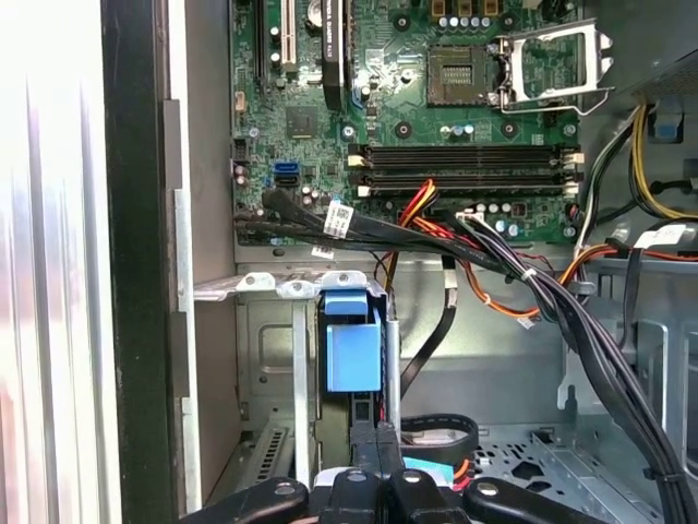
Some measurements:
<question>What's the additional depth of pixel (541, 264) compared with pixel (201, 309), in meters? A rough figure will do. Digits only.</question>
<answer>0.07</answer>
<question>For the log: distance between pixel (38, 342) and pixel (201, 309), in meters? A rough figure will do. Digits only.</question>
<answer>0.18</answer>
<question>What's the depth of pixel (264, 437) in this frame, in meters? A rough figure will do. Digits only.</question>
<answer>0.31</answer>
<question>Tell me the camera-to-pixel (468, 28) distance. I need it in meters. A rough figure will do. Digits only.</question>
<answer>0.30</answer>
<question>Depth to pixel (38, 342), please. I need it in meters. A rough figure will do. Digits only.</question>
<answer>0.33</answer>
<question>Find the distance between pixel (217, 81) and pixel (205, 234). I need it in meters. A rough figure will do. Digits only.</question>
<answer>0.10</answer>
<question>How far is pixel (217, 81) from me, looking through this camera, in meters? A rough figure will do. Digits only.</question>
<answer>0.27</answer>
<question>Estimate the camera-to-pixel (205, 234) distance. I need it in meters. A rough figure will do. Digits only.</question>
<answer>0.24</answer>
